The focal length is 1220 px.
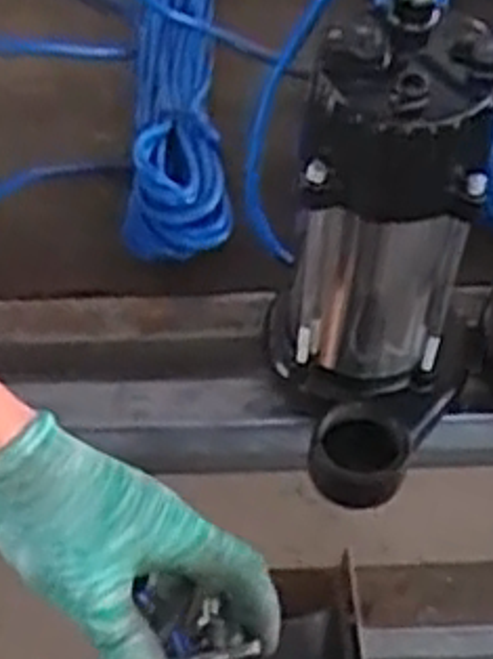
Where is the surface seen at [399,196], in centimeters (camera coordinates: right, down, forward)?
(7.3, -6.3, 59.9)

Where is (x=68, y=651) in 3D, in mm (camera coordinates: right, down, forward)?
(-228, 412, 1518)

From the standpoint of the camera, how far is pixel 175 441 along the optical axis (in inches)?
29.85

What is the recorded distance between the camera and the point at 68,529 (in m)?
0.531

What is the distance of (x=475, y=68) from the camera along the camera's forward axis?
607 millimetres

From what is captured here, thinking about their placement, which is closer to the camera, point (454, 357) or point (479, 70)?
point (479, 70)

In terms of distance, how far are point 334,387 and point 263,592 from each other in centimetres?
19.4

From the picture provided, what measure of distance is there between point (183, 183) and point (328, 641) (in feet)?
1.088

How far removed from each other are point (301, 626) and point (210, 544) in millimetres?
114

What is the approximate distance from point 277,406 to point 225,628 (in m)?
0.211

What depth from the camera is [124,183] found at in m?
0.851

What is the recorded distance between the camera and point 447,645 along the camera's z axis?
687mm

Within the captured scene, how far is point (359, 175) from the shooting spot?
1.988 ft

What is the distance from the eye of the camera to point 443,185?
1.955ft

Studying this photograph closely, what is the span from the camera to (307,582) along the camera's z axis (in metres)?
0.664

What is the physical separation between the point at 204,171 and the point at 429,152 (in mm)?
282

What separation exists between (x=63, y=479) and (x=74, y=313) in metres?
0.282

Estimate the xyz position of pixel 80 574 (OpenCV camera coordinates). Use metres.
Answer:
(-0.074, 0.109, 0.534)

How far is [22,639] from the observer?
5.007ft
